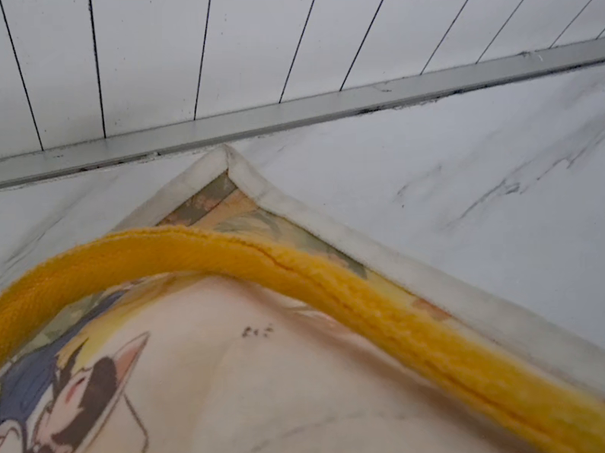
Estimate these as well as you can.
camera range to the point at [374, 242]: 410 mm.
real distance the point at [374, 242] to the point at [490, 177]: 116 mm.
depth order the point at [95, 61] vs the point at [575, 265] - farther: The point at [575, 265].
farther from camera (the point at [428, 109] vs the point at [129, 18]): The point at [428, 109].
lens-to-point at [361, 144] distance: 449 mm.
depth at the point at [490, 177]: 468 mm.
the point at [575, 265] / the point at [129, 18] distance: 362 mm.
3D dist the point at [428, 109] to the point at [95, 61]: 273 mm.
